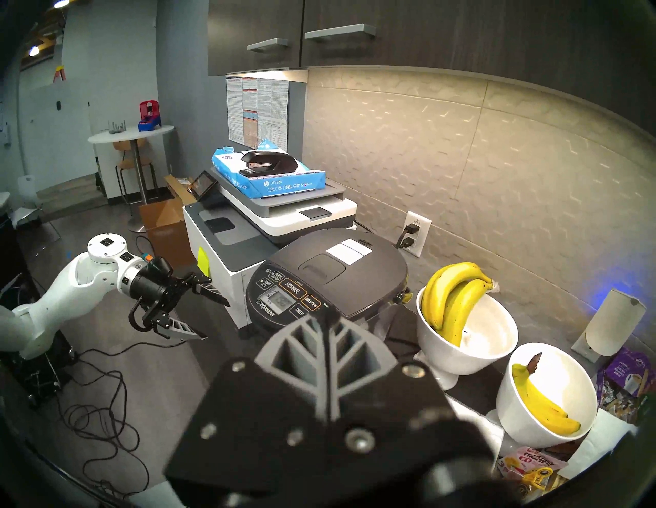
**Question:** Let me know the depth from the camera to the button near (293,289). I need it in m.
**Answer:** Its depth is about 0.346 meters.

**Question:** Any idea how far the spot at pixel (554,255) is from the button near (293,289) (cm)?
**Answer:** It comes to 54.0 centimeters.

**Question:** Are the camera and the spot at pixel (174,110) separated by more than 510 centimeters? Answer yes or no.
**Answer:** No

